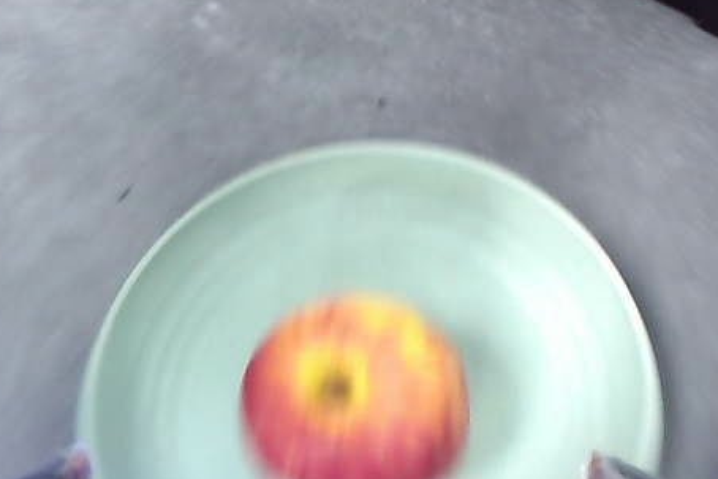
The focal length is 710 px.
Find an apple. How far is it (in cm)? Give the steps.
Location: (353, 386)
Opposite edges: (244, 416), (464, 381)
Size in pixels = √((464 - 244)² + (416 - 381)²) = 223 px
Real size ≈ 6.6 cm
Depth = focal length · real size / size in pixels = 710 · 6.6 / 223 = 21.0 cm
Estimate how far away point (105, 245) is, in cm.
31.4
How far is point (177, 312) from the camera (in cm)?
29.6
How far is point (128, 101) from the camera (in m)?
0.337
